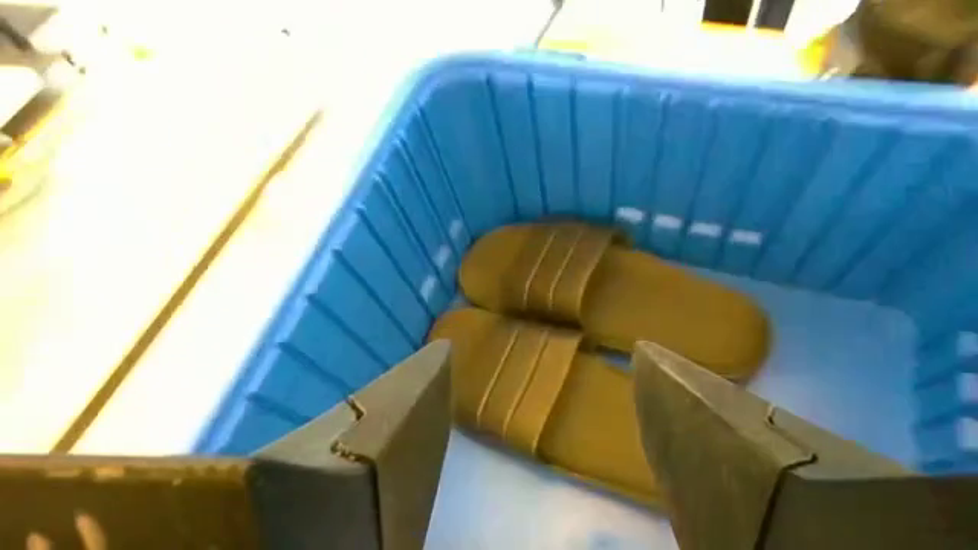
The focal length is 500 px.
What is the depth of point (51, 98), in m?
2.384
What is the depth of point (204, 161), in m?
1.999
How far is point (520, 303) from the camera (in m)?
0.397
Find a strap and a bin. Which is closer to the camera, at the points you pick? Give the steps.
Strap: pixel (547, 275), depth ≈ 39.1 cm
Bin: pixel (792, 185), depth ≈ 31.7 cm
Compare the depths: 31.7 < 39.1
Closer: bin
